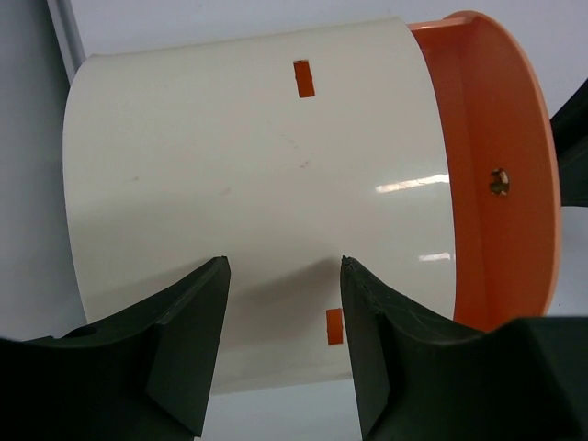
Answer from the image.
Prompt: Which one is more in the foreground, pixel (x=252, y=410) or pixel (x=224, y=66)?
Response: Pixel (x=224, y=66).

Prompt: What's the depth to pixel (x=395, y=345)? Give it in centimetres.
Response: 7.0 centimeters.

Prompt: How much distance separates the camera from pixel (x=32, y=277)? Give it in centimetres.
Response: 35.5 centimeters.

